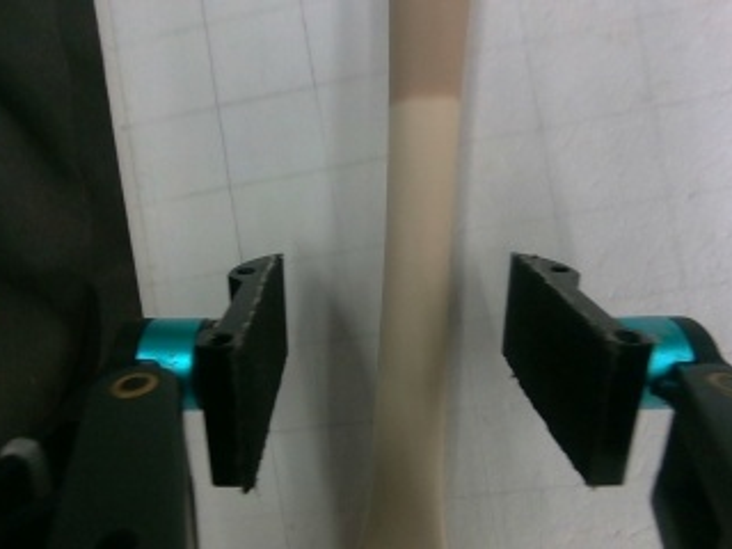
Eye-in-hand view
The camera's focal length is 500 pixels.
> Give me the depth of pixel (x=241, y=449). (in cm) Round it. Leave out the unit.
7
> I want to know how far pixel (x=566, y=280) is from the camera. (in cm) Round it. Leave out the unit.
8
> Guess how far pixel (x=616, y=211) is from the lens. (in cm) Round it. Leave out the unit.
11
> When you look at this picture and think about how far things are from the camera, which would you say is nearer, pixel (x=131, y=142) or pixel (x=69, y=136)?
pixel (x=131, y=142)
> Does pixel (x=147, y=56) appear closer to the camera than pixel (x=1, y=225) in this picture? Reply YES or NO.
YES
